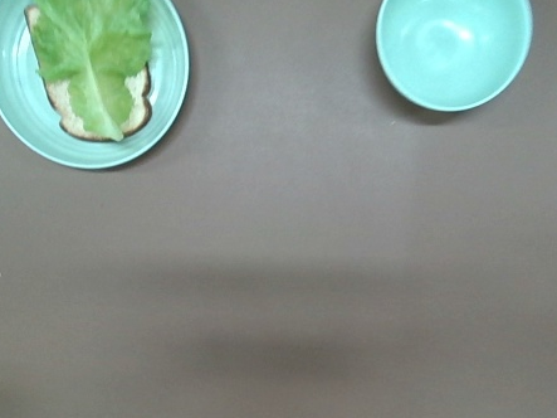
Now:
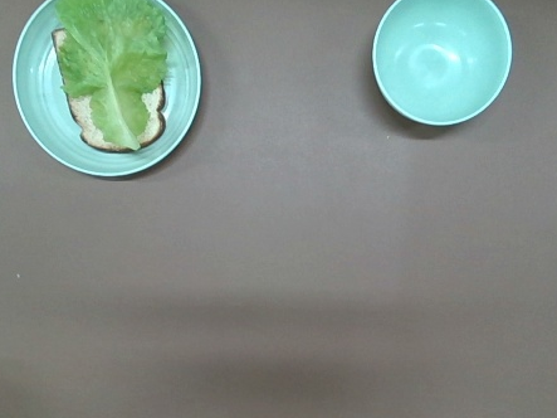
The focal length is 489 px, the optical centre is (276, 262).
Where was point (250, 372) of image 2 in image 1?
[246, 373]
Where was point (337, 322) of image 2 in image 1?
[338, 322]
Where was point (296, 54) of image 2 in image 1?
[292, 32]
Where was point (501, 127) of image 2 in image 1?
[515, 112]
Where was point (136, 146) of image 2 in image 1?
[119, 136]
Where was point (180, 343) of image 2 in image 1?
[172, 344]
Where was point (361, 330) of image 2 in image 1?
[363, 330]
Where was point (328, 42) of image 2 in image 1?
[328, 18]
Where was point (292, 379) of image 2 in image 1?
[290, 381]
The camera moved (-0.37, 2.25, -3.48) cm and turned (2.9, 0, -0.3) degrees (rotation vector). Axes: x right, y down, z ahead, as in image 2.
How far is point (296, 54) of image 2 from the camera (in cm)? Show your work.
Match in image 1: (292, 32)
Lens distortion: small
Without the rotation = (292, 32) rotated by (-2.9, 0, 0.3) degrees = (293, 62)
Disparity in y = 62 - 54 = 8 px, too small to triangulate
Estimated depth ≈ 52.2 cm
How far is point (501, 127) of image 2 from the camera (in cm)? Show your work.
Match in image 1: (515, 112)
Lens distortion: small
Without the rotation = (515, 112) rotated by (-2.9, 0, 0.3) degrees = (512, 140)
Disparity in y = 140 - 127 = 13 px
Pixels from centre = 140 - 262 = -122 px
Depth = (focal length · move down - pixels from centre · move ahead) / disparity = (489 · 2.25 - (-122) · (-3.48)) / 13 = (1100.25 - 424.56) / 13 = 675.69 / 13 = 52.0 cm
